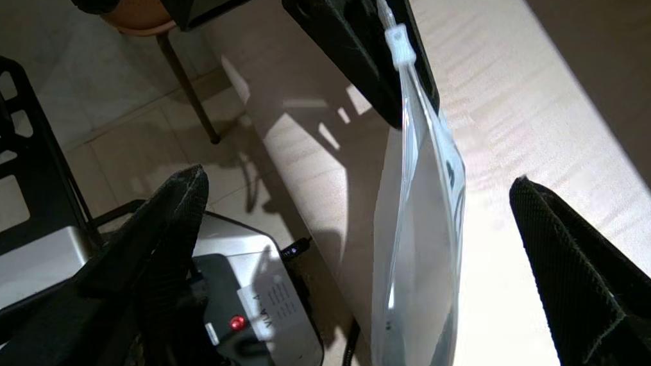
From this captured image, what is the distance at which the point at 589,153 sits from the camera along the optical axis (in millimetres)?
282

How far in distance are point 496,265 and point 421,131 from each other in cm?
17.0

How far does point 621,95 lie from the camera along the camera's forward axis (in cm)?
29.1

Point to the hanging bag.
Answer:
(420,253)

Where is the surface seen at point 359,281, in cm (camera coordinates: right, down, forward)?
(2.3, 6.6, 27.4)

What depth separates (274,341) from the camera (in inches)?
29.59

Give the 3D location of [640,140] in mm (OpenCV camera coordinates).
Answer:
(219, -30, 284)

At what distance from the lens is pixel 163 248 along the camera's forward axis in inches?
3.40

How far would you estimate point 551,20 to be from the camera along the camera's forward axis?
0.990ft

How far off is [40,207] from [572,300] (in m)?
0.505

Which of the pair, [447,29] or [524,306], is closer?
[524,306]

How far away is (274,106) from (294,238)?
77.3 cm

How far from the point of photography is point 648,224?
0.272 m

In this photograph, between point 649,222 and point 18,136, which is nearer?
point 649,222

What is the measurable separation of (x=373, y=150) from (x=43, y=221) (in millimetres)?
373

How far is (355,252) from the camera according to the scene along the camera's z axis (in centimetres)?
27.6

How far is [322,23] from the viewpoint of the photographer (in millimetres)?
147

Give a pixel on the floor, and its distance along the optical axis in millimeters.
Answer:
(0, 211), 445 millimeters

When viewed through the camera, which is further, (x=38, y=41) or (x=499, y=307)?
(x=38, y=41)
